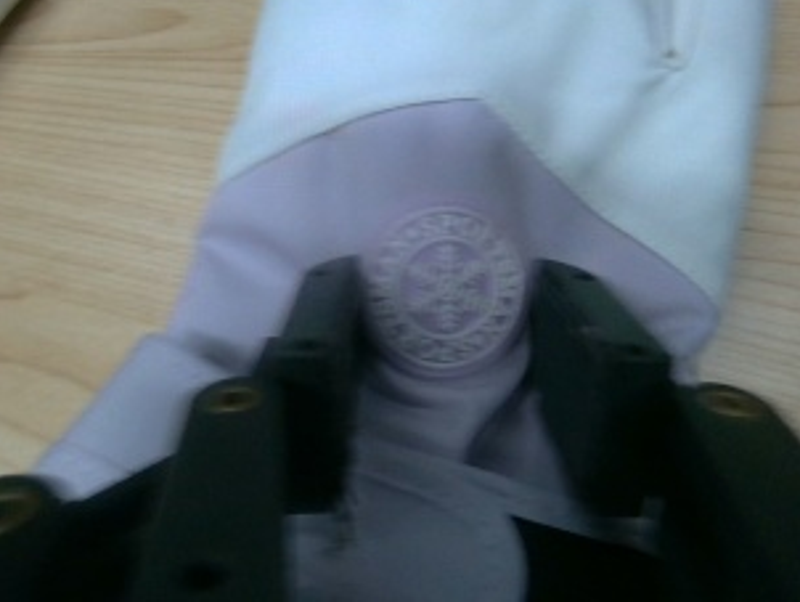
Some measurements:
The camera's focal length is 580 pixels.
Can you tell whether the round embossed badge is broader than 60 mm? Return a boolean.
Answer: false
